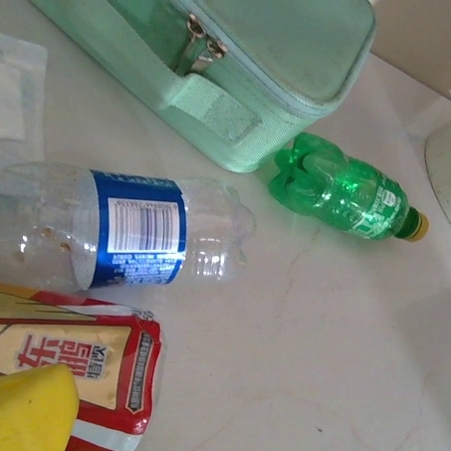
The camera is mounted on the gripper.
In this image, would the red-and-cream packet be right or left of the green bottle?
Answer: left
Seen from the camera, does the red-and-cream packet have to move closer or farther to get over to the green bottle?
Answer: farther
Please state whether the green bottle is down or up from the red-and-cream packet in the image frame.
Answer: up
